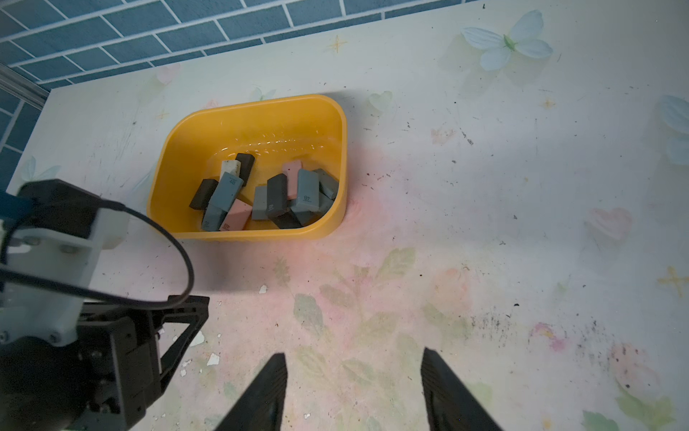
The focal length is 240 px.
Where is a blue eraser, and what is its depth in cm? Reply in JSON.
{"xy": [307, 177], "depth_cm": 28.7}
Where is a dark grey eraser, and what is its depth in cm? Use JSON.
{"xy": [328, 183], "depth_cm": 30.7}
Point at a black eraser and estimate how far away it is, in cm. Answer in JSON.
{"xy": [199, 202], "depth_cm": 33.8}
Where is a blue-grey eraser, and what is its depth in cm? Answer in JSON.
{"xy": [230, 183], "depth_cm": 32.1}
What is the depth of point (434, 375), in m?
0.079
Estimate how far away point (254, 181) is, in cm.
34.9
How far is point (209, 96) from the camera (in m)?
0.431
